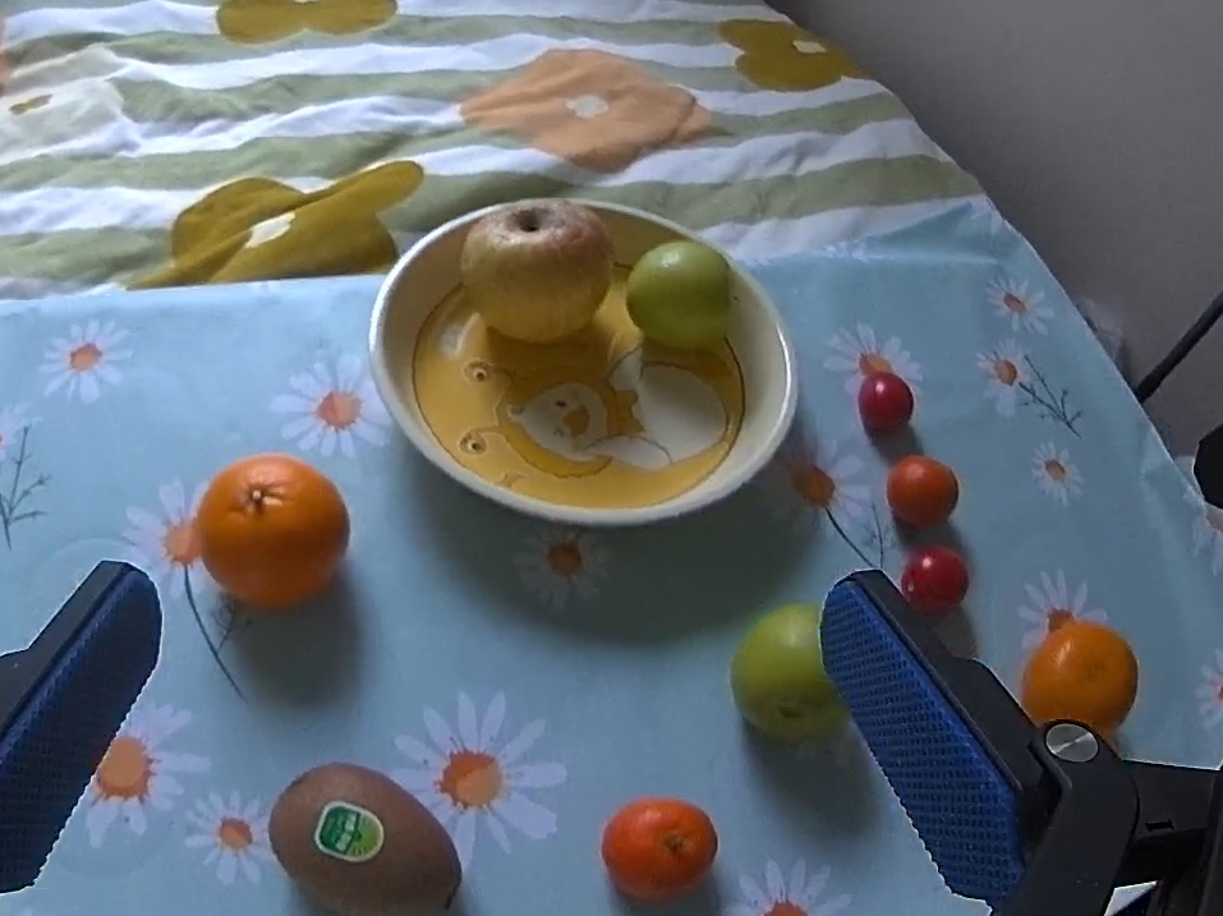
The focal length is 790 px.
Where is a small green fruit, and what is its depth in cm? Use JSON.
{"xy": [680, 288], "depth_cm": 36.4}
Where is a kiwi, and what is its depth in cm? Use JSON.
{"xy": [361, 847], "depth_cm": 20.5}
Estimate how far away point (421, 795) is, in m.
0.249
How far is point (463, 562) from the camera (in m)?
0.317
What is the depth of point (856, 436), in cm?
37.1
